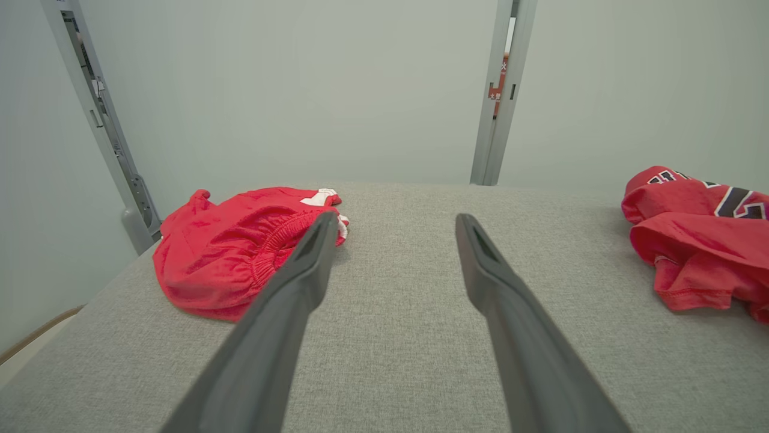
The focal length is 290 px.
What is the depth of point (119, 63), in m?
0.679
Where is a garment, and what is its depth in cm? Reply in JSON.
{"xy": [228, 242], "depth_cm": 25.7}
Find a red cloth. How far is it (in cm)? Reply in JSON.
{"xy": [700, 230], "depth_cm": 25.0}
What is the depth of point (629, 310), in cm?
24.9
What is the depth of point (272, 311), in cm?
6.8
